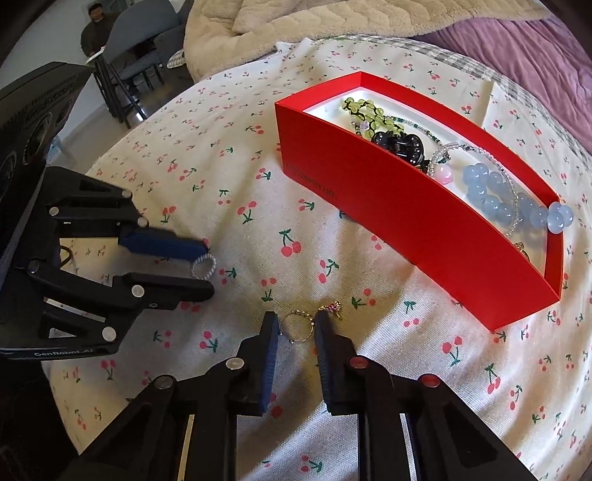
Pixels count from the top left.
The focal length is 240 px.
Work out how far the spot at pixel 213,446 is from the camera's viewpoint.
Close to 3.9 cm.
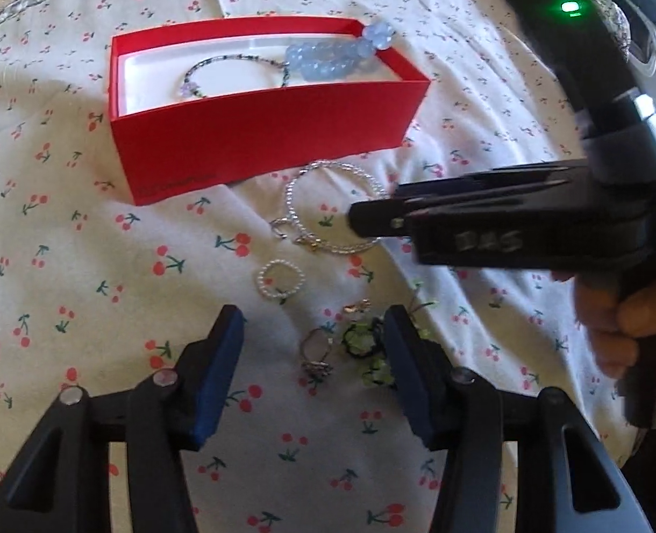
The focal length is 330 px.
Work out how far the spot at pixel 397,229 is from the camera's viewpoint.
Close to 15.2 cm.
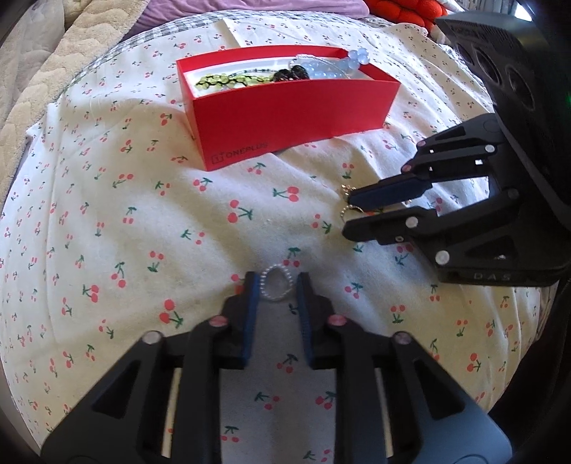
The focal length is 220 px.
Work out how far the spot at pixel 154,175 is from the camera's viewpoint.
Close to 14.0 cm.
